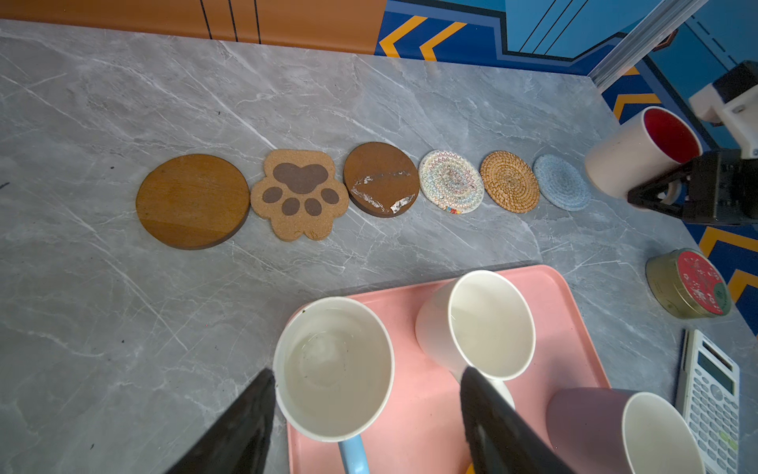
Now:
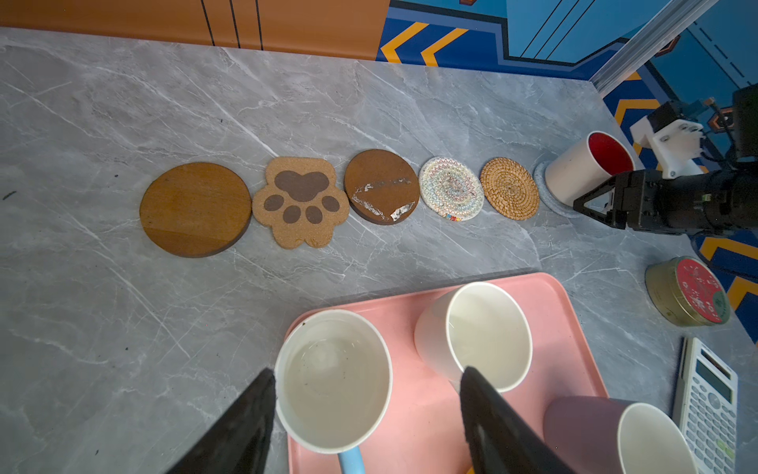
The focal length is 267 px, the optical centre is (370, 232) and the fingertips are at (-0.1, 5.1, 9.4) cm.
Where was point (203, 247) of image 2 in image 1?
[201, 239]
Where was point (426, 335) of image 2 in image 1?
[428, 327]
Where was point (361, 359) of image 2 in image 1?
[362, 350]
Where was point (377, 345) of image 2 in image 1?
[379, 335]
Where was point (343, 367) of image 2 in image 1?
[343, 359]
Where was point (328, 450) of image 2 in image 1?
[329, 438]
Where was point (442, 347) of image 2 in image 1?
[444, 338]
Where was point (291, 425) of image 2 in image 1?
[291, 413]
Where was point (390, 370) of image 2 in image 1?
[392, 360]
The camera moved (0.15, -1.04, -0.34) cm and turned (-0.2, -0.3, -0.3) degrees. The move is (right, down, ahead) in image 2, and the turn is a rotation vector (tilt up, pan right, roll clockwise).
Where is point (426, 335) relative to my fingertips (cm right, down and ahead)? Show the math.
In image 1: (428, 327)
Lens distortion: small
Corrected for the turn = (428, 327) rotated by (0.2, 0.3, 0.3) degrees = (429, 326)
Shift in y = 326 - 335 = -9 px, too small to triangulate
Depth: about 26.1 cm
Right of the camera: about 5.6 cm
Down from the camera: about 9.5 cm
Offset = (right, down, depth) - fingertips = (5.6, 9.5, 26.1) - (-0.1, 5.1, 9.4) = (5.7, 4.4, 16.7) cm
If I closed now, would that point be between the fingertips? no
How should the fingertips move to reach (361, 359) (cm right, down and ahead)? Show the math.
In image 1: (362, 350)
Lens distortion: small, but non-square pixels can throw off triangulation
Depth: about 24.1 cm
Right of the camera: about -0.8 cm
Down from the camera: about 10.7 cm
Offset = (right, down, depth) - fingertips = (-0.8, 10.7, 24.1) - (-0.1, 5.1, 9.4) = (-0.7, 5.6, 14.7) cm
If I closed now, would that point be between the fingertips? no
